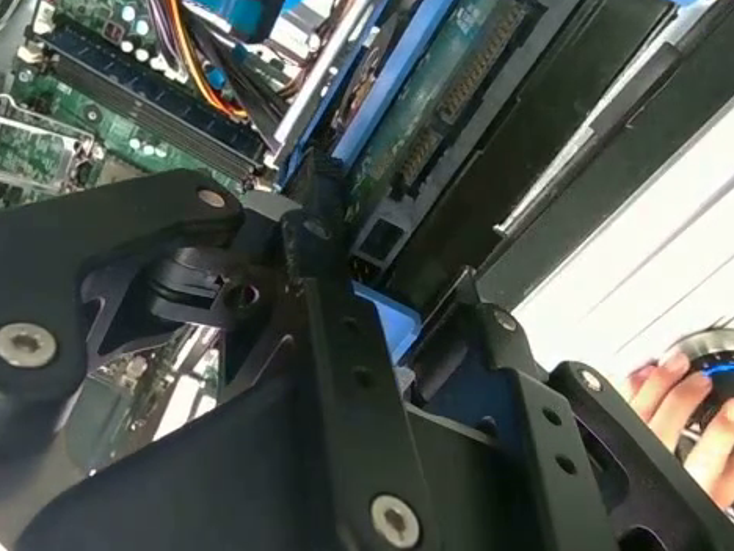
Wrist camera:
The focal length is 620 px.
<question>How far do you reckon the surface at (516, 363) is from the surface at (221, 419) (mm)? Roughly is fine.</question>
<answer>61 millimetres</answer>
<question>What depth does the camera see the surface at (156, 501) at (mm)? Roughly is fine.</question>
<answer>65 millimetres</answer>
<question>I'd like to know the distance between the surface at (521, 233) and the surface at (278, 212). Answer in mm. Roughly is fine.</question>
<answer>112 millimetres</answer>
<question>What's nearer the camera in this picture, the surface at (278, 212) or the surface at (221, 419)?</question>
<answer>The surface at (221, 419)</answer>
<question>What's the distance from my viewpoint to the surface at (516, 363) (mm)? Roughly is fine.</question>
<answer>118 millimetres</answer>
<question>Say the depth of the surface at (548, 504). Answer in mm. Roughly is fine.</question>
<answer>81 millimetres</answer>
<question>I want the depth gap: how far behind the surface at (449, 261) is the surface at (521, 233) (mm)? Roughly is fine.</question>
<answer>82 millimetres</answer>
